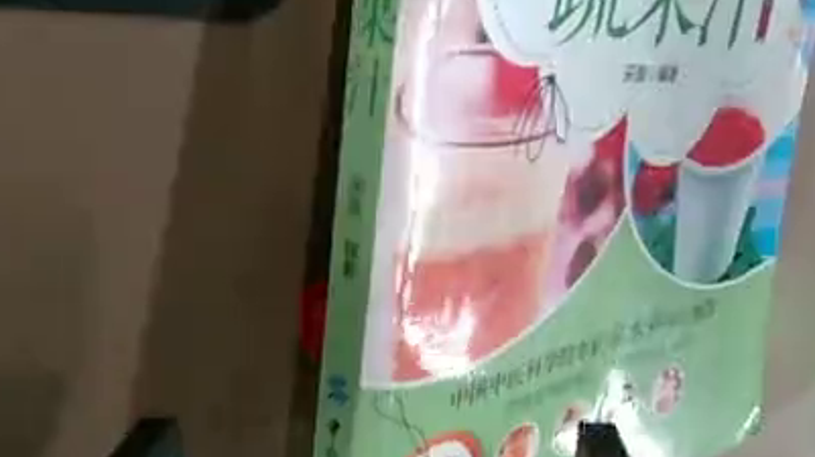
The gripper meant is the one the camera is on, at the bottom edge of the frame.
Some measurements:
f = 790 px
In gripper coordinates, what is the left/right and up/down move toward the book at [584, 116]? 1.8 inches right / 2.5 inches up
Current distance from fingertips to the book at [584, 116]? 3.3 inches
